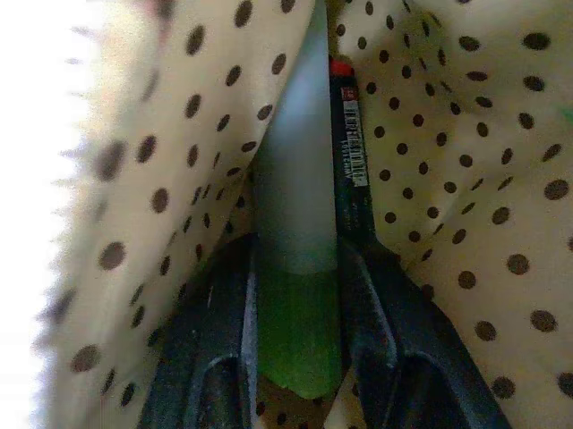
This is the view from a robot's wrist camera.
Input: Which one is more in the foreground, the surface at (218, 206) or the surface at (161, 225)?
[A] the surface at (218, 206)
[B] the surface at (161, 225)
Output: B
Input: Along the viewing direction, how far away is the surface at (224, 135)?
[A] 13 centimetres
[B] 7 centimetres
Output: B
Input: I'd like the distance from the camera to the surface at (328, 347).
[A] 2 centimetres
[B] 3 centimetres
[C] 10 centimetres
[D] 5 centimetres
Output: C
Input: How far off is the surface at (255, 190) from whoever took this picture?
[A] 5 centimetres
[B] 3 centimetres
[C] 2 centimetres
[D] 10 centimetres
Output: D
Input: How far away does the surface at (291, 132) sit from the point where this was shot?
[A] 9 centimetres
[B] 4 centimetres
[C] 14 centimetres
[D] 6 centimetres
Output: A
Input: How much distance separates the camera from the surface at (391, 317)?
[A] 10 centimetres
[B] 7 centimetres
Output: B
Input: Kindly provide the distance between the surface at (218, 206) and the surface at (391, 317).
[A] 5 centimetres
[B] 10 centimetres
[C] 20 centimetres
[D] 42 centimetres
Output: A
